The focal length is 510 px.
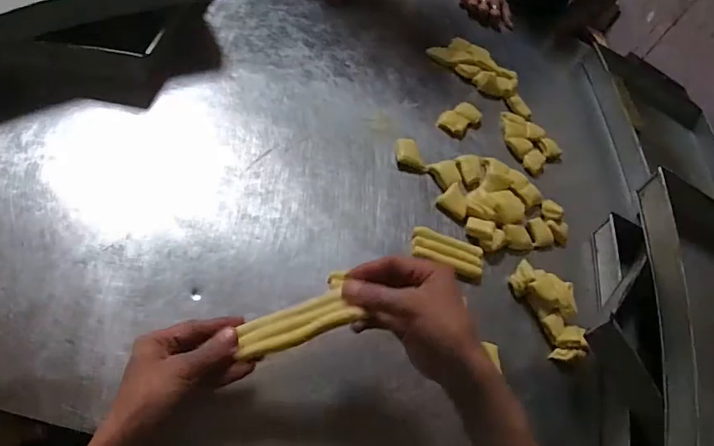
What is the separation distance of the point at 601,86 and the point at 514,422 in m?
0.904

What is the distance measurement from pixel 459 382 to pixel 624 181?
2.142ft

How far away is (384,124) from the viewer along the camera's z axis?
69.7 centimetres

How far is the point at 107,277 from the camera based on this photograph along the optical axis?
1.546 feet

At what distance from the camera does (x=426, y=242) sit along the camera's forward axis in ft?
1.970

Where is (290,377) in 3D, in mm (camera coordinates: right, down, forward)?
(-64, 153, 480)

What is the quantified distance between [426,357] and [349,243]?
218 millimetres

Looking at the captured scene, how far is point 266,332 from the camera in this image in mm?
412

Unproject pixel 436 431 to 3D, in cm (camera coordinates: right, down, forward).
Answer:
(9.1, 21.5, 50.3)

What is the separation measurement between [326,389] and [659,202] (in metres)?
0.479

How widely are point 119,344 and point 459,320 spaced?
1.043 ft

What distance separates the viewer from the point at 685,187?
57.4cm

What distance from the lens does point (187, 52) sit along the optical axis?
64.8 centimetres

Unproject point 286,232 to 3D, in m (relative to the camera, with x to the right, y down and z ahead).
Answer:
(-0.079, 0.010, 0.566)

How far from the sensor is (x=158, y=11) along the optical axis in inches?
23.60

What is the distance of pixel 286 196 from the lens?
591 mm

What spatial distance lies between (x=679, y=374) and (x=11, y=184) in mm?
787

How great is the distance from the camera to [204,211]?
54.6 centimetres
